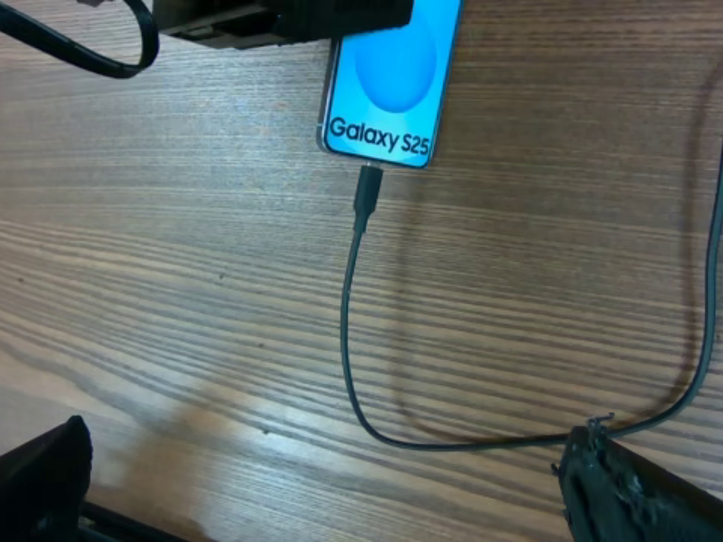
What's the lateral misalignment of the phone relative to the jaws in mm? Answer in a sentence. It's 30mm to the right.
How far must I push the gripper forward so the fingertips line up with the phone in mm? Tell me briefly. 188mm or so.
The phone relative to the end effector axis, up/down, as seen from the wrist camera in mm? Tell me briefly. About 63mm up.
